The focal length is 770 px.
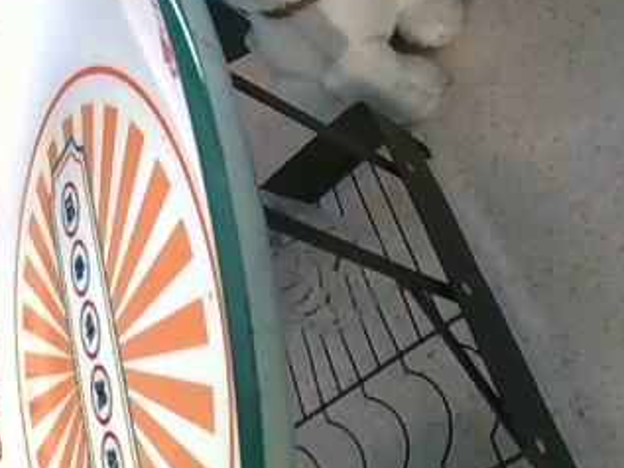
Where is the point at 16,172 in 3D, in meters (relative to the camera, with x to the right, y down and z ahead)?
(-0.078, -0.016, 0.199)

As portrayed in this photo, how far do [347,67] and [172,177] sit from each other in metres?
0.409

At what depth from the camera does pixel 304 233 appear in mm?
354

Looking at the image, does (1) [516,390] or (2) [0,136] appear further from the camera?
(1) [516,390]

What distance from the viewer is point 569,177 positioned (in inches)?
18.82

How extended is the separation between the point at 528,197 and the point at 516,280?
0.175 feet

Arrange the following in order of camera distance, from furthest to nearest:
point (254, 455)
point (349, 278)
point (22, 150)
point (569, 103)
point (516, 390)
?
point (349, 278)
point (569, 103)
point (516, 390)
point (22, 150)
point (254, 455)

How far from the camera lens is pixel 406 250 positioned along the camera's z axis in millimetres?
517

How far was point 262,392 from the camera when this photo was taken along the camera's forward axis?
7.2cm

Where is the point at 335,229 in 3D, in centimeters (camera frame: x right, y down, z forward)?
(1.6, -0.4, 56.9)

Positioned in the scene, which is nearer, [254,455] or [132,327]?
[254,455]

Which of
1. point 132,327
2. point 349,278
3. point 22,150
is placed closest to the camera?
point 132,327

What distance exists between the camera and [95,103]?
162mm

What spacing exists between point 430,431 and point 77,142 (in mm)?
348

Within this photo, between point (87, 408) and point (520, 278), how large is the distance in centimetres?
35.3

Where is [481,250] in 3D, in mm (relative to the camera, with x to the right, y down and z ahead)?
(108, 11, 505)

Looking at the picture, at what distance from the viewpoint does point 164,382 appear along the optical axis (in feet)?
0.482

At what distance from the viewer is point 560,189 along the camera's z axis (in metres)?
0.480

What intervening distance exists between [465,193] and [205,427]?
415 mm

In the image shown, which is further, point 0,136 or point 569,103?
point 569,103

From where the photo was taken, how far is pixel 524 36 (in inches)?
20.93

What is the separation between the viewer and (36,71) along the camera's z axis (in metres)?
0.179

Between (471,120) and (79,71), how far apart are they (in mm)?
410
